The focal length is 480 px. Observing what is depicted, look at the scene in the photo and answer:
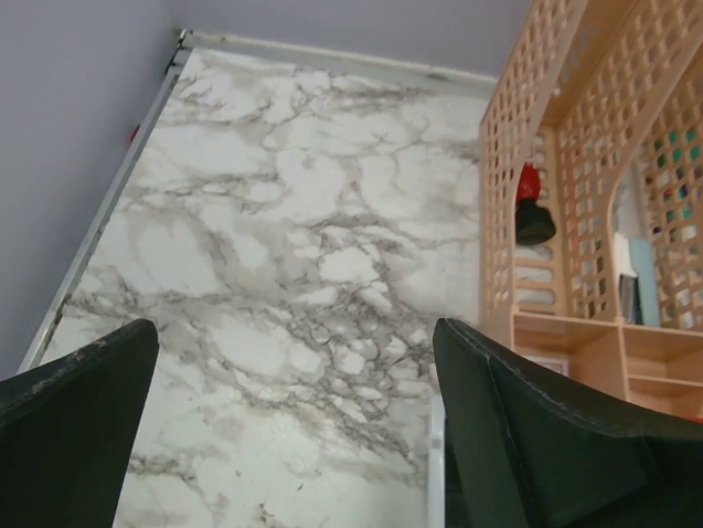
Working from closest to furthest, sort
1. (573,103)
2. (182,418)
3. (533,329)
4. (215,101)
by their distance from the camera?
(533,329), (182,418), (573,103), (215,101)

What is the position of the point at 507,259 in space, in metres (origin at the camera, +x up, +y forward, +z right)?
(0.004, 0.410, 0.130)

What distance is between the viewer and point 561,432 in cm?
7.7

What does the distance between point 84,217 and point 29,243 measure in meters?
0.081

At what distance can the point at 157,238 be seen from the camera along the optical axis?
49.5 cm

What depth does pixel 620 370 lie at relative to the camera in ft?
1.197

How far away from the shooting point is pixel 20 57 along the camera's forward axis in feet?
1.327

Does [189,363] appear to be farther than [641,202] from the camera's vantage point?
No

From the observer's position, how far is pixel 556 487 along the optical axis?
0.078 meters

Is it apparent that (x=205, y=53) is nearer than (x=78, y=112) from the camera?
No

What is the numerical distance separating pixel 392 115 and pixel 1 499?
1.797 feet

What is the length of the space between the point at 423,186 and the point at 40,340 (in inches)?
16.99

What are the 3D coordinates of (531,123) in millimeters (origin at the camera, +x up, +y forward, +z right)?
(110, 382, 140)

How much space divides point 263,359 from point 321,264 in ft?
0.367

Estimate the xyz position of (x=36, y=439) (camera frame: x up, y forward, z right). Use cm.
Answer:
(-3.1, 8.0, -5.6)

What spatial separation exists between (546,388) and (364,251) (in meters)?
0.405

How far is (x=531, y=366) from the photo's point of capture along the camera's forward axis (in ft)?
0.346

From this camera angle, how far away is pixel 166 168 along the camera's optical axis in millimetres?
530

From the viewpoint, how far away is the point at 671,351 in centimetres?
39.9

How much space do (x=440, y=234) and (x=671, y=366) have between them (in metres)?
0.229

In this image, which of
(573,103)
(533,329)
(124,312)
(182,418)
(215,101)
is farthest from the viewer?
(215,101)

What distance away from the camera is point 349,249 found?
1.626 feet
